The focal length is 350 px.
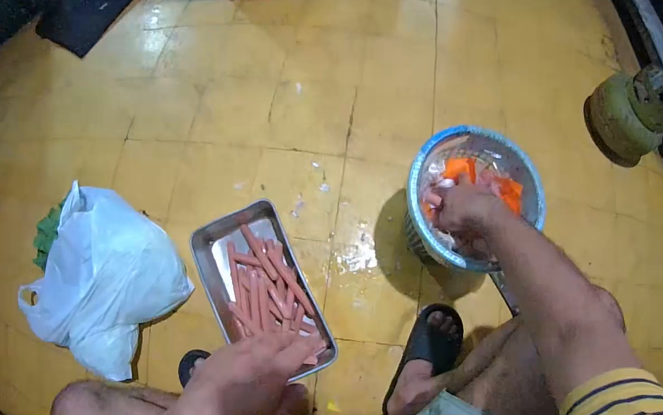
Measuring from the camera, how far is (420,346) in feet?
2.124

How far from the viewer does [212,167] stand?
0.785 m

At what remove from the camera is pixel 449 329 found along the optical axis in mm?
653

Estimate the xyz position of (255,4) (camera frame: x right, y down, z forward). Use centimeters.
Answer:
(-23.9, -61.9, 90.8)

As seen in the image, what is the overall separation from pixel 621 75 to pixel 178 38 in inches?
49.47

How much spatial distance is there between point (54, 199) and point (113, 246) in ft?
1.464

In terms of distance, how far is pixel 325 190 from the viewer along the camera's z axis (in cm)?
76.7

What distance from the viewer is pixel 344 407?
2.098 feet

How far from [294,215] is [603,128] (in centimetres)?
89.6

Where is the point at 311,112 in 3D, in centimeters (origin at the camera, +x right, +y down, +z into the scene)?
(-4.8, -22.6, 81.0)

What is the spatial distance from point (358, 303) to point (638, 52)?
142.4 centimetres

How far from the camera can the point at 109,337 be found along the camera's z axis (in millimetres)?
554

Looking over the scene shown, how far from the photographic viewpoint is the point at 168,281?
620 millimetres

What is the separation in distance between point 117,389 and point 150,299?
29.0 cm

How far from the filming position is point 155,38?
88.7cm

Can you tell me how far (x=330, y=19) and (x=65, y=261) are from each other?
0.914 meters

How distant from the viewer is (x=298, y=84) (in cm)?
83.5

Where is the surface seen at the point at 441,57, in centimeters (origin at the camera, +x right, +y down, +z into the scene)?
(29.5, -42.6, 87.0)
